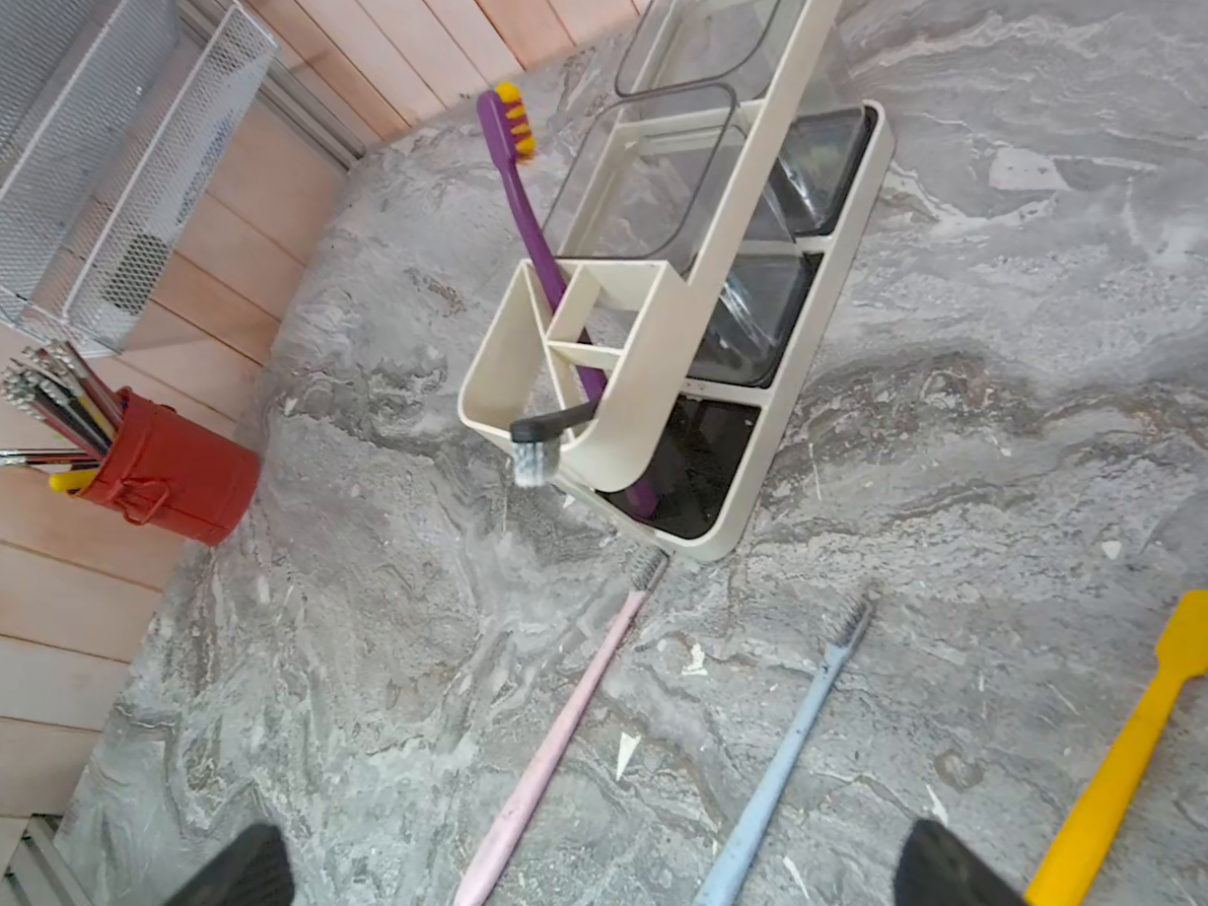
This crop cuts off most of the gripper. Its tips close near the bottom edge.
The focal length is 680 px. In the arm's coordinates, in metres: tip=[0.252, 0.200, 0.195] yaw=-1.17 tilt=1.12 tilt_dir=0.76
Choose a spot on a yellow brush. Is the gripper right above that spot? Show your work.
Yellow brush: pixel (1207, 614)
Going straight down, the gripper lands at: (932, 897)
Offset right in the picture ≈ 0.096 m
Offset up in the picture ≈ 0.067 m
Picture right, in the arm's axes = (cos(yaw), sin(yaw)) = (cos(-1.17), sin(-1.17)) = (0.390, -0.921)
Picture up, in the arm's axes = (-sin(yaw), cos(yaw)) = (0.921, 0.390)
Move = offset right × picture right + offset up × picture up = 0.096 × (0.390, -0.921) + 0.067 × (0.921, 0.390) = (0.099, -0.062) m
Target = tip + move = (0.252, 0.200) + (0.099, -0.062) = (0.351, 0.138) m
Distance to move = √(0.099² + (-0.062)²) = 0.117 m
Lined up (within 0.02 m)? 0.117 ≥ 0.02, so no
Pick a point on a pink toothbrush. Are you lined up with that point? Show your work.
Pink toothbrush: pixel (490, 858)
Going straight down, the gripper lands at: (932, 897)
Offset right in the picture ≈ -0.192 m
Offset up in the picture ≈ 0.016 m
Picture right, in the arm's axes = (cos(yaw), sin(yaw)) = (cos(-1.17), sin(-1.17)) = (0.390, -0.921)
Picture up, in the arm's axes = (-sin(yaw), cos(yaw)) = (0.921, 0.390)
Move = offset right × picture right + offset up × picture up = -0.192 × (0.390, -0.921) + 0.016 × (0.921, 0.390) = (-0.060, 0.183) m
Target = tip + move = (0.252, 0.200) + (-0.060, 0.183) = (0.192, 0.383) m
Distance to move = √((-0.060)² + 0.183²) = 0.193 m
Lined up (within 0.02 m)? 0.193 ≥ 0.02, so no
